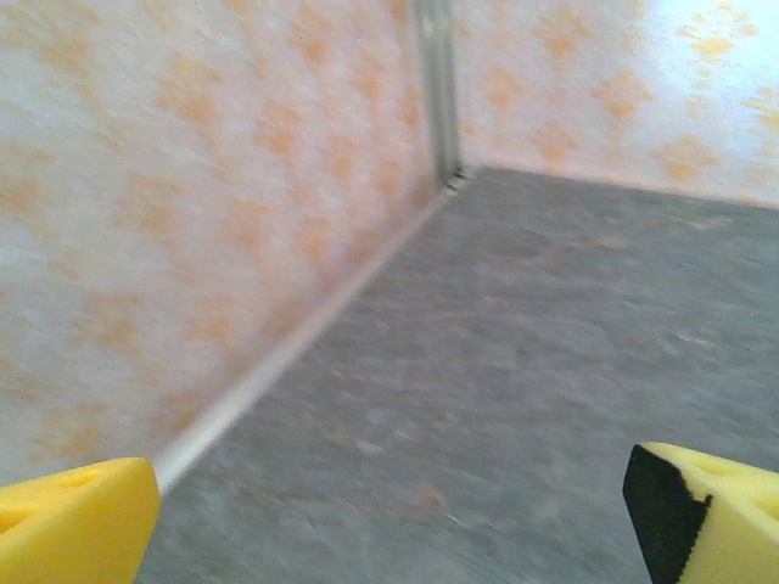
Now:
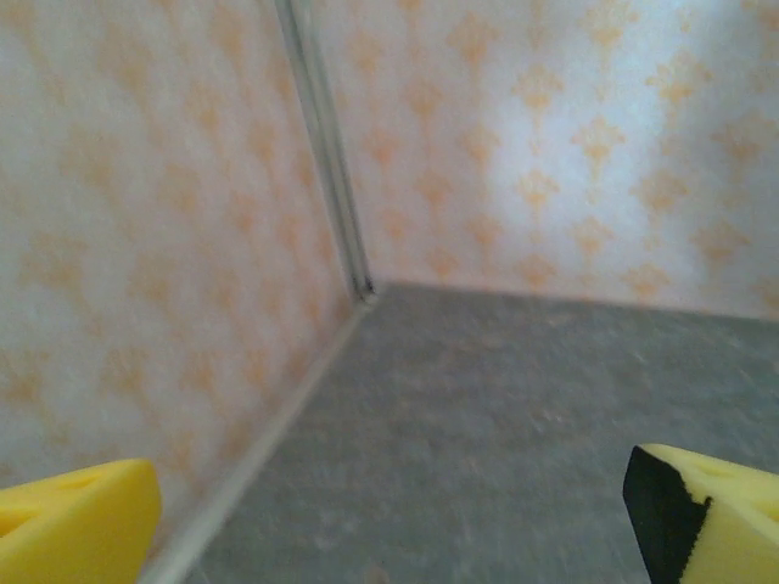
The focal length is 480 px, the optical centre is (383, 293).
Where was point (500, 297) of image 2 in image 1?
[627, 191]
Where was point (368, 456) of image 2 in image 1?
[435, 354]
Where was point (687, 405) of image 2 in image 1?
out of view
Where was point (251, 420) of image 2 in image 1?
[303, 299]
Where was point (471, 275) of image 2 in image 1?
[591, 162]
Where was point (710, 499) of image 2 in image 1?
on the gripper
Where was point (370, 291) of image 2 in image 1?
[458, 174]
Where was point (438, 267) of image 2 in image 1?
[549, 148]
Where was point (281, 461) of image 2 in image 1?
[330, 345]
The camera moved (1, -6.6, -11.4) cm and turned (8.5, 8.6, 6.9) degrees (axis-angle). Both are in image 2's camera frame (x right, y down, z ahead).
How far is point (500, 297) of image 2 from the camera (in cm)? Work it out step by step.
Same point in image 1: (627, 191)
Lens distortion: small
Corrected for the turn = (627, 191) rotated by (-8.5, -8.6, -6.9) degrees = (529, 245)
Parallax in y = 245 - 297 = -52 px
Pixels from centre = 245 - 293 = -48 px
Depth = (focal length · move down - pixels from centre · move ahead) / parallax = (480 · (-6.6) - (-48) · (-11.4)) / (-52) = (-3168 - 547.2) / (-52) = -3715.2 / (-52) = 71.4 cm
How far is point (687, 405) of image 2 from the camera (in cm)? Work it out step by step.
Same point in image 1: out of view, so can't triangulate
Estimated depth ≈ 49.9 cm
